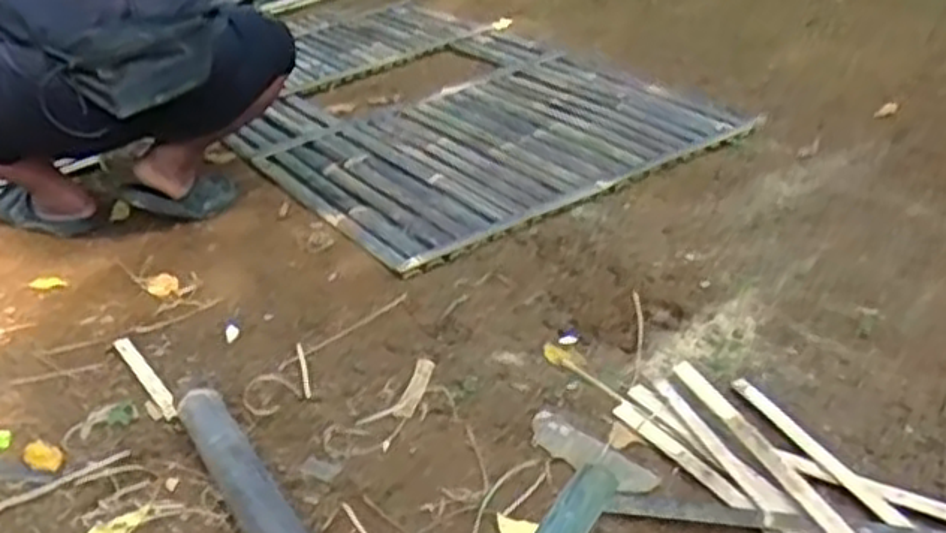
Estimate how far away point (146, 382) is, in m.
1.452
